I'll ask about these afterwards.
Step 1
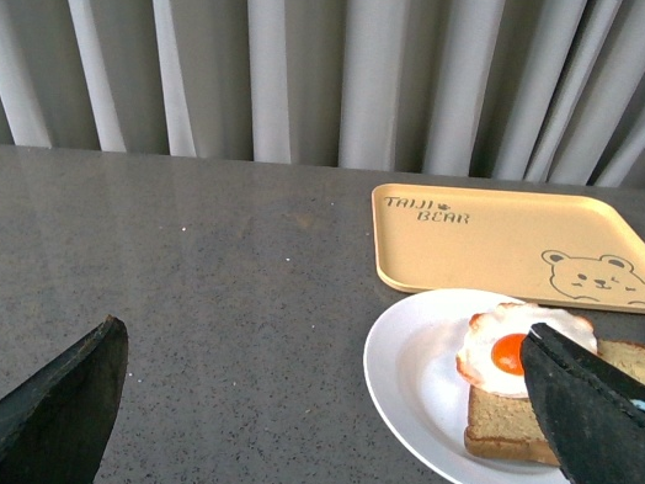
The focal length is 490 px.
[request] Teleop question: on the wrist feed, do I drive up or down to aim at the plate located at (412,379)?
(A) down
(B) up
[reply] (A) down
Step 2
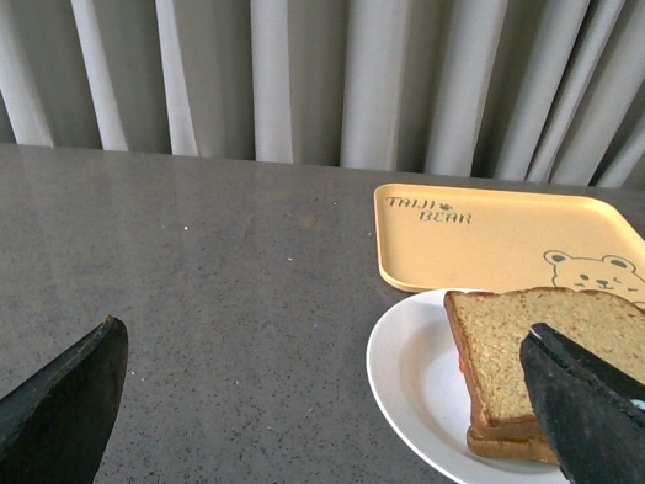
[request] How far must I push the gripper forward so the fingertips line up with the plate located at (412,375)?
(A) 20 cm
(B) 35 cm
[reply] (A) 20 cm
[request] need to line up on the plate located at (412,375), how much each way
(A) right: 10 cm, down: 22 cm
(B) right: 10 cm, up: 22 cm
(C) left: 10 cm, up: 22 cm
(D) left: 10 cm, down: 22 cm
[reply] (A) right: 10 cm, down: 22 cm
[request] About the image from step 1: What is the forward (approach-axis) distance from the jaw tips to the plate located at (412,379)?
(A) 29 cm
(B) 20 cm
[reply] (B) 20 cm
